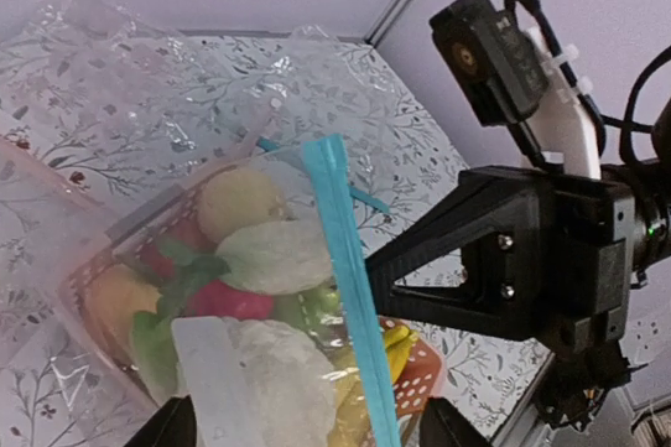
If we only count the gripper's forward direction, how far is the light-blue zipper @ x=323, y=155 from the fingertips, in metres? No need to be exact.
0.08 metres.
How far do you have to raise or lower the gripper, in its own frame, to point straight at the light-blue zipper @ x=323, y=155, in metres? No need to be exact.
0.04 metres up.
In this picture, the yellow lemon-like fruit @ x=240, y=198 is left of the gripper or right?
Left.
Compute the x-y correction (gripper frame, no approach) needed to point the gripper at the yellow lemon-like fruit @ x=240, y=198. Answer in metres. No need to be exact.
0.05 metres left, 0.05 metres down.
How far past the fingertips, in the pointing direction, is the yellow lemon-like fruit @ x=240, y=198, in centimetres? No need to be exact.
23 centimetres.
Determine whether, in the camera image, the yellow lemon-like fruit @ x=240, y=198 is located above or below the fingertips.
Above.
